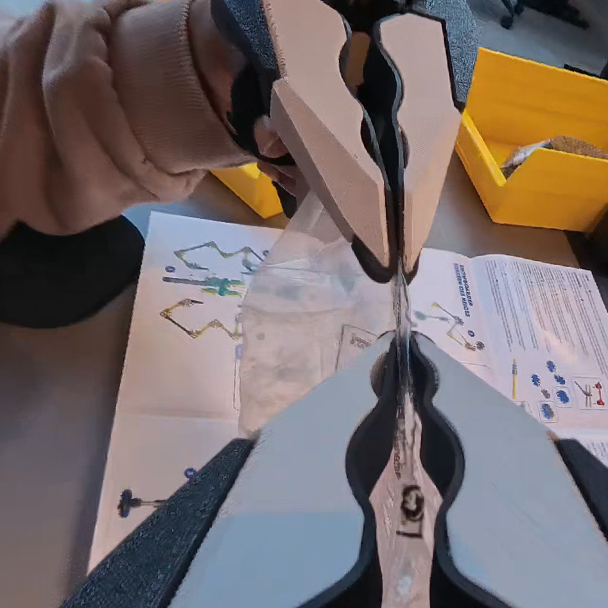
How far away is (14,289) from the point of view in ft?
1.290

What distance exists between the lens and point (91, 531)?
301 mm

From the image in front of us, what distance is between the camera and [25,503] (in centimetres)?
30.9

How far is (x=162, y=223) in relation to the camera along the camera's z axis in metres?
0.478

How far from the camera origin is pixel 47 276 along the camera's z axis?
40.2 centimetres

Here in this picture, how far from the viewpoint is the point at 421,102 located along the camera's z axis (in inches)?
6.83

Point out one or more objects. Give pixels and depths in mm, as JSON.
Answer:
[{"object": "bag", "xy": [304, 341], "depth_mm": 175}]

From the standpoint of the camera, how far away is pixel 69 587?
11.00 inches
